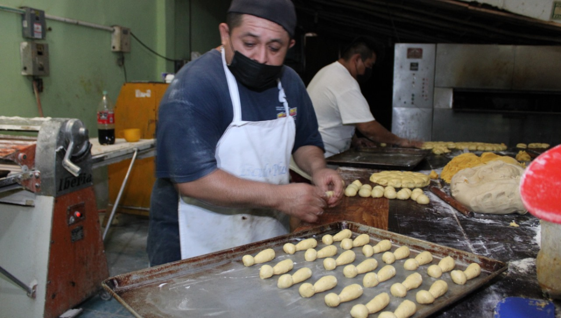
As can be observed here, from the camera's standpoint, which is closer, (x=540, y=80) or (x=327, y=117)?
(x=327, y=117)

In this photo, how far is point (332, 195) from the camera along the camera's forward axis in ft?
6.30

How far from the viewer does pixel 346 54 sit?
13.6ft

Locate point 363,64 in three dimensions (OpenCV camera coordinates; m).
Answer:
(0.84, -0.96, 4.15)

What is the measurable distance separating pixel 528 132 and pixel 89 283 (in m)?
5.55

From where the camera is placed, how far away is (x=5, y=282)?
2.61 meters

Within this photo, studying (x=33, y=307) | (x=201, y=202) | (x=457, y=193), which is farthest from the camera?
(x=33, y=307)

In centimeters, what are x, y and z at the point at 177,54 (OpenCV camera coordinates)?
(-155, -157, 617)

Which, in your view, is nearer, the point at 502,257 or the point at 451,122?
the point at 502,257

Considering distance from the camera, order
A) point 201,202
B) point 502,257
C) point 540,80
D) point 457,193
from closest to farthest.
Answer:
point 502,257 → point 201,202 → point 457,193 → point 540,80

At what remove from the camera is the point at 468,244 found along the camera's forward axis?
1602mm

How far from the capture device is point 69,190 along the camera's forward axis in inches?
104

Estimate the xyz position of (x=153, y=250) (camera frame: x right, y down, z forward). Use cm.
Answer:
(-61, 44, 195)

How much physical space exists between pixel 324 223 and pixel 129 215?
4116 mm

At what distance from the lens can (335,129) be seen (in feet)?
13.3

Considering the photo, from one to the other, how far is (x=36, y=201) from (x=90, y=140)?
55.7 inches

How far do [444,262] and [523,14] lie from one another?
432 cm

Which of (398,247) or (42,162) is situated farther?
(42,162)

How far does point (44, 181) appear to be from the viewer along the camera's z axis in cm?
249

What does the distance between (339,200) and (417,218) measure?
0.38 meters

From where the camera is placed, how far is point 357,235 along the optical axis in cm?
165

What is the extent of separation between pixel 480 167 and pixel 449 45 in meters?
3.83

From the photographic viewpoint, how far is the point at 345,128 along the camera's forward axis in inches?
162
